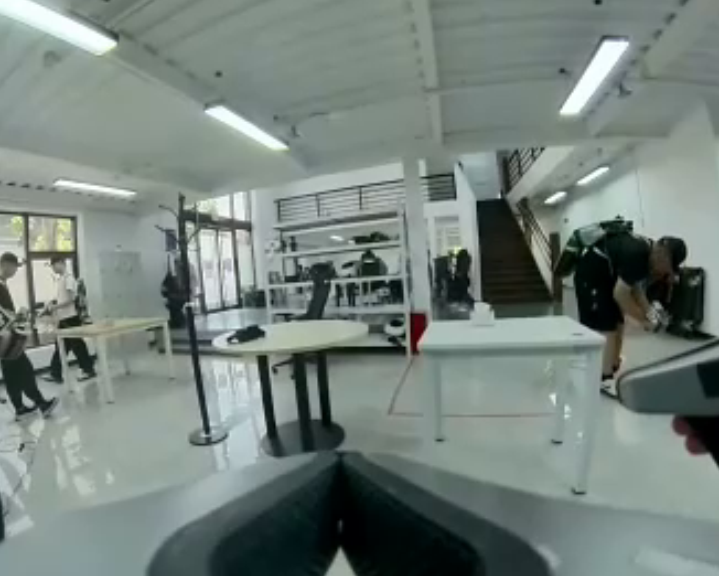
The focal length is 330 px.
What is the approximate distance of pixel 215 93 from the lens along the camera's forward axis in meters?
2.592

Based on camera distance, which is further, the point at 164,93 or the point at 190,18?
the point at 164,93

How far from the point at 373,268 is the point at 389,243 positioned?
1.186 feet

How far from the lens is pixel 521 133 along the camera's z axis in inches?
157.35

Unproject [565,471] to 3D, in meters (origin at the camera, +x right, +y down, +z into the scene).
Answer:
(1.066, 0.921, 1.425)

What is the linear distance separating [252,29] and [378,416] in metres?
2.922

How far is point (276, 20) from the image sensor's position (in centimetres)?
188.8

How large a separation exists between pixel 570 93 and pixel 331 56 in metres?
1.995

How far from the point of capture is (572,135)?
3.783 metres

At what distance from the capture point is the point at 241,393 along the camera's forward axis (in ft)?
9.750

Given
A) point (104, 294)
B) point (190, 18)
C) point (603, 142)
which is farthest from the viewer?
point (104, 294)

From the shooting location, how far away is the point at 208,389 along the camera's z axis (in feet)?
10.177

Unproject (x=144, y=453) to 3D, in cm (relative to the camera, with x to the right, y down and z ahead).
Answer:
(-142.7, 110.0, 181.7)

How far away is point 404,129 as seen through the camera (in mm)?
4023

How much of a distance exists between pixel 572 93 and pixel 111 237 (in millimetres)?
6270

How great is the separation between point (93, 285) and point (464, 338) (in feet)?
17.741

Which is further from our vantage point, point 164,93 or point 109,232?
point 109,232

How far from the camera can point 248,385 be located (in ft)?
10.625

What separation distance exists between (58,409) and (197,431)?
5.880ft

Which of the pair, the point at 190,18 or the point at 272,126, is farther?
the point at 272,126

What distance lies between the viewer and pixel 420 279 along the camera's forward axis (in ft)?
14.240

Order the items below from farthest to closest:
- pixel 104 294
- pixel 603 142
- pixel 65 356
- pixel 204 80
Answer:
pixel 104 294 → pixel 603 142 → pixel 65 356 → pixel 204 80

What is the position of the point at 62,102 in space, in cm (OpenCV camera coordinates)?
(-256.7, -167.6, 209.8)
